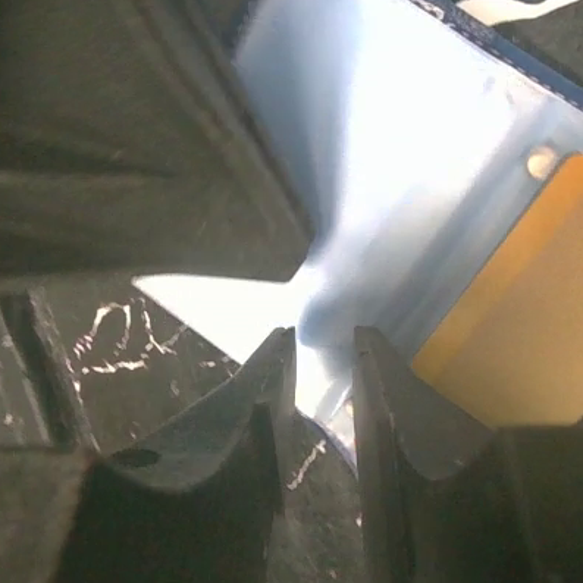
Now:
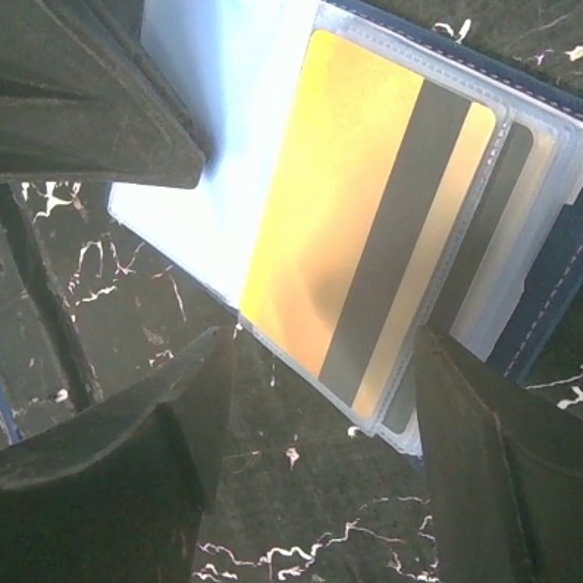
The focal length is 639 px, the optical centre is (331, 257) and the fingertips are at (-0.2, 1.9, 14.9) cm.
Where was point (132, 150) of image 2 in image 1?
[222, 238]
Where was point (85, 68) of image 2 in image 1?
[184, 135]
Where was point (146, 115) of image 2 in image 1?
[250, 197]
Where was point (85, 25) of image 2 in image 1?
[203, 79]
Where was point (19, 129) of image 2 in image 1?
[68, 211]
